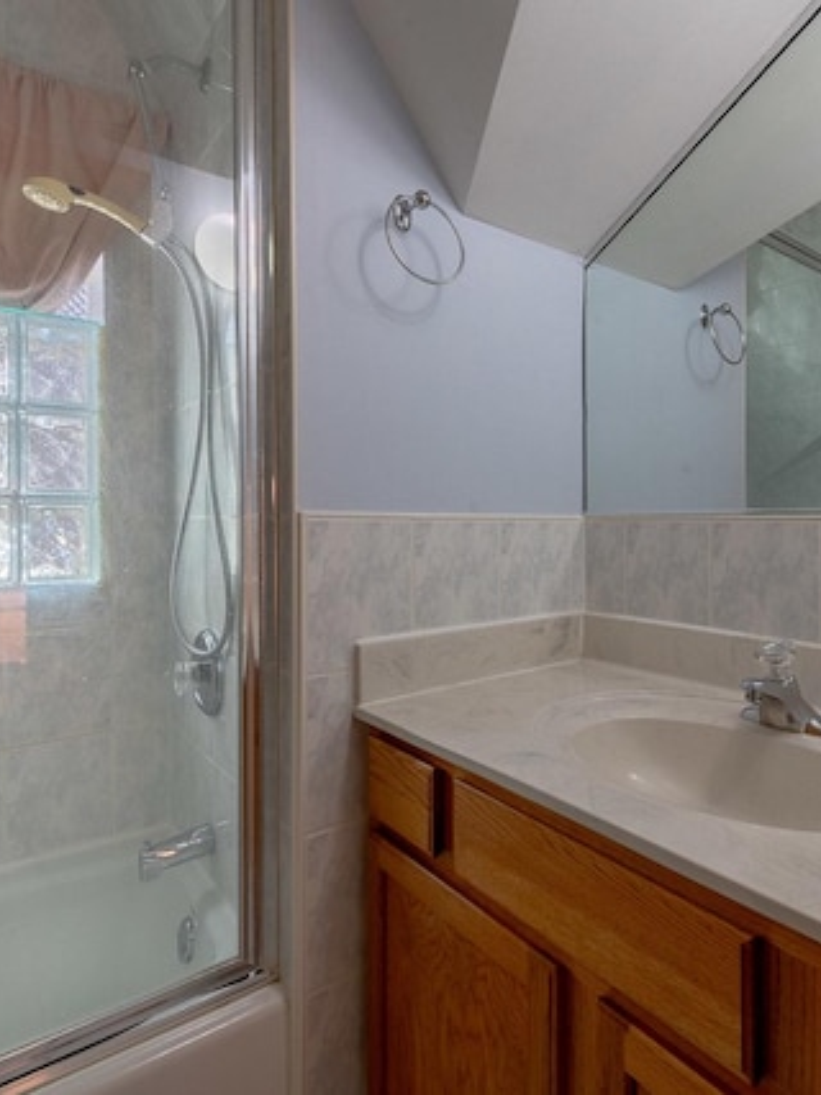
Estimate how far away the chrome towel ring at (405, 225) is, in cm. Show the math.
Edges: (397, 194), (449, 285)
Actual size ≈ 18.8 cm
Size in pixels = √((449 − 397)² + (285 − 194)²) = 105 px
Focal length ≈ 620 px
Depth = focal length × actual size ÷ size in pixels = 620 × 18.8 ÷ 105 = 111.0 cm
